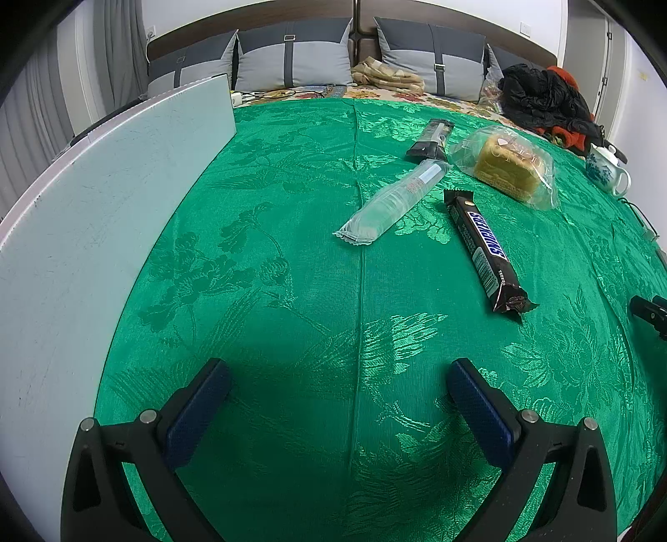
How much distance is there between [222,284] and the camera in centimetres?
14.0

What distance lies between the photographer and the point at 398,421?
0.10 meters

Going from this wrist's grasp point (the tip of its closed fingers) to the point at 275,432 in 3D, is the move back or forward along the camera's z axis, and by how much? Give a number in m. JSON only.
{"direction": "back", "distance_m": 0.037}

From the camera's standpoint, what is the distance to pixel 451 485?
75 millimetres

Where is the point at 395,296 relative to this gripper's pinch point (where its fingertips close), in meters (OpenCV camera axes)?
(0.032, -0.030, 0.004)

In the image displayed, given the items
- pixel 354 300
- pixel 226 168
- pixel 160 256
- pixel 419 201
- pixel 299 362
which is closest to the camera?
pixel 299 362

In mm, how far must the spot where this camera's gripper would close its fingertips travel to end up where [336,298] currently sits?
29

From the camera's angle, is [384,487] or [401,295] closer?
[384,487]

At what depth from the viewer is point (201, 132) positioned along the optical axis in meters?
0.21

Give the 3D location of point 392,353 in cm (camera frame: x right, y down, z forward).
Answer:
(2.6, 3.1, 11.5)

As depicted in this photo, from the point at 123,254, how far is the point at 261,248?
3.87 inches

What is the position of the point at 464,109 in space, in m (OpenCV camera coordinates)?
(0.514, -0.713, 0.750)

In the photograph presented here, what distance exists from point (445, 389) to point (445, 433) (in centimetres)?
2.1

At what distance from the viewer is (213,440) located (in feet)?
0.29

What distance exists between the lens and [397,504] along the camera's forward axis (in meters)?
0.07

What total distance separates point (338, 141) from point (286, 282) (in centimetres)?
21.0

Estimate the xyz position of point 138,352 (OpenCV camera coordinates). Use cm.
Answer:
(-11.3, 3.8, 11.1)

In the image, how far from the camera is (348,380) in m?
0.11

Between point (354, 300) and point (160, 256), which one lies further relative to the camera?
point (160, 256)

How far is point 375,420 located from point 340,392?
20 mm

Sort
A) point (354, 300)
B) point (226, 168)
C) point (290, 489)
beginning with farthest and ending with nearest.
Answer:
point (226, 168)
point (354, 300)
point (290, 489)

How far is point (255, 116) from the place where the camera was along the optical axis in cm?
36.2

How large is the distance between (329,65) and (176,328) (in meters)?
1.22

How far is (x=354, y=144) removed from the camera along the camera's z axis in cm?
25.6

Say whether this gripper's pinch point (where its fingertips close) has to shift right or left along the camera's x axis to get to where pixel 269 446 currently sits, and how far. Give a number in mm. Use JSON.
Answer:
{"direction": "left", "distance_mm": 27}

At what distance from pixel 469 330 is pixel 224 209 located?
191 mm

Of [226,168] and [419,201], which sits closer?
[419,201]
